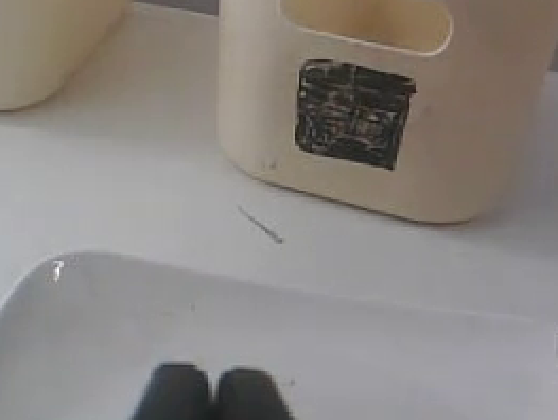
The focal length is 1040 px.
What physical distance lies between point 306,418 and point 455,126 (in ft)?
0.559

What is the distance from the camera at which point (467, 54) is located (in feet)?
1.530

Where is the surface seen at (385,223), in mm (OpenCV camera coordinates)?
(53, 7, 526)

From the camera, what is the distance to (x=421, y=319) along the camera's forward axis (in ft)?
1.360

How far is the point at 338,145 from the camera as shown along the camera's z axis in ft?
1.683

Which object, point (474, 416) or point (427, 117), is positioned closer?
point (474, 416)

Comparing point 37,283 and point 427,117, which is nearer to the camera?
point 37,283

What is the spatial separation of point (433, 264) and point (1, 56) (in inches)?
10.34

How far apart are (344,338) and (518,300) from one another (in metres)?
0.103

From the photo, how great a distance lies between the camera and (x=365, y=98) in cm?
49.3

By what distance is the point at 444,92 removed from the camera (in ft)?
1.575

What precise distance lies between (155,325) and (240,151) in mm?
151

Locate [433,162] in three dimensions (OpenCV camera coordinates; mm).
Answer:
(74, -23, 504)

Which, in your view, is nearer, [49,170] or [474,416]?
[474,416]

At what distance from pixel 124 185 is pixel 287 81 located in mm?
103

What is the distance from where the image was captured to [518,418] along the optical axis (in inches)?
15.66

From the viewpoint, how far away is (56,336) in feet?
1.340

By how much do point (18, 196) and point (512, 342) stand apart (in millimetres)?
249

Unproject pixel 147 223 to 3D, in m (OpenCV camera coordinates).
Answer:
(-0.064, 0.007, 0.505)

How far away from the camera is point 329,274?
19.03 inches

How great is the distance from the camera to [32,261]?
468 millimetres
